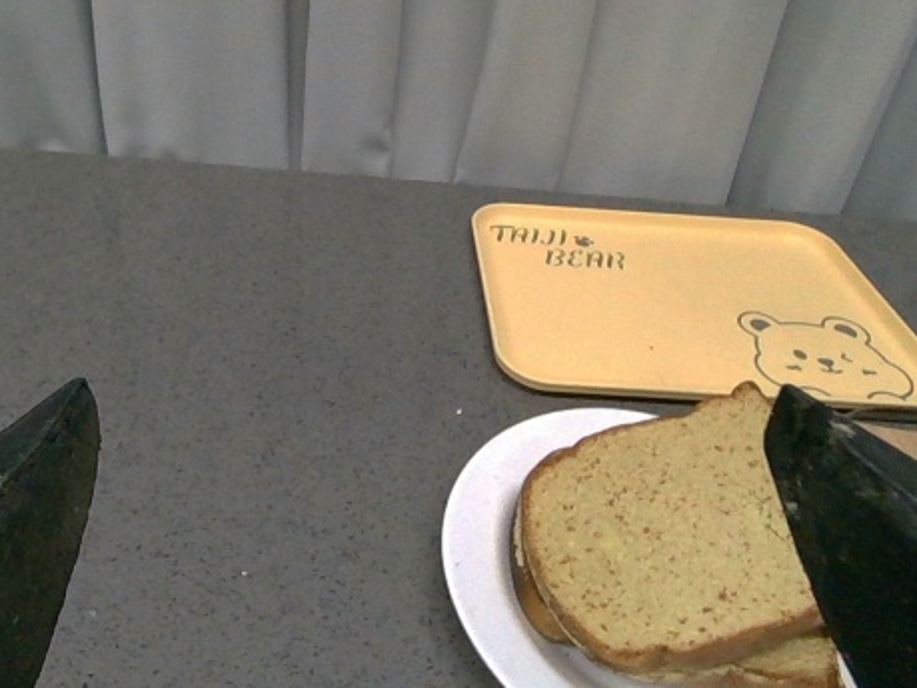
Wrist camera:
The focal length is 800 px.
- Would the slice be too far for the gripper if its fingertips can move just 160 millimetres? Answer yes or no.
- Yes.
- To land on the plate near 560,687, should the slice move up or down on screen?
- Down.
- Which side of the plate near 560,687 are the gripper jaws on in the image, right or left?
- Left.
